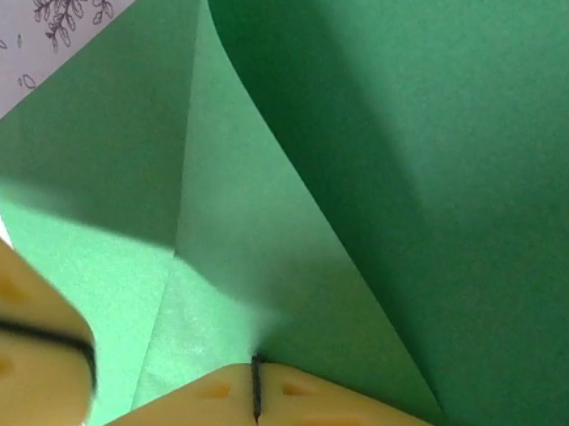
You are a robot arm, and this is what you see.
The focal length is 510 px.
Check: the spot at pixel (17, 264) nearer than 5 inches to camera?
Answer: Yes.
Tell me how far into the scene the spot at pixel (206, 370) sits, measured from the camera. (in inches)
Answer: Relative to the camera, the spot at pixel (206, 370) sits at a depth of 3.9 inches.
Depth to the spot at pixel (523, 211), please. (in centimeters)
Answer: The spot at pixel (523, 211) sits 6.3 centimeters from the camera.
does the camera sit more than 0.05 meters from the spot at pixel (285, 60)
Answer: Yes.
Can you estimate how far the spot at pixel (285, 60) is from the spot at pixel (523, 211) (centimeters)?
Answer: Taking depth into account, the spot at pixel (523, 211) and the spot at pixel (285, 60) are 3.9 centimeters apart.
